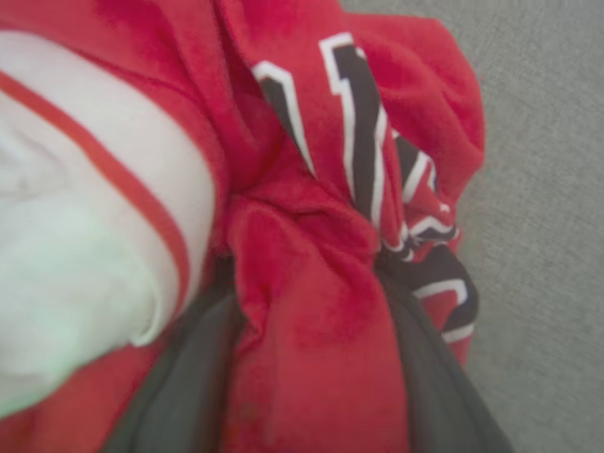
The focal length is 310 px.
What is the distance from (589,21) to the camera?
0.101m

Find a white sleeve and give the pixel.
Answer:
(12,208)

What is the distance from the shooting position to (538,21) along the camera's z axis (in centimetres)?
10.3

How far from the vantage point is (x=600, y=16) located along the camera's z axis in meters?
0.101

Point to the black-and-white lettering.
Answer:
(358, 126)

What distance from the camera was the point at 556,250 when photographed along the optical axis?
0.299ft
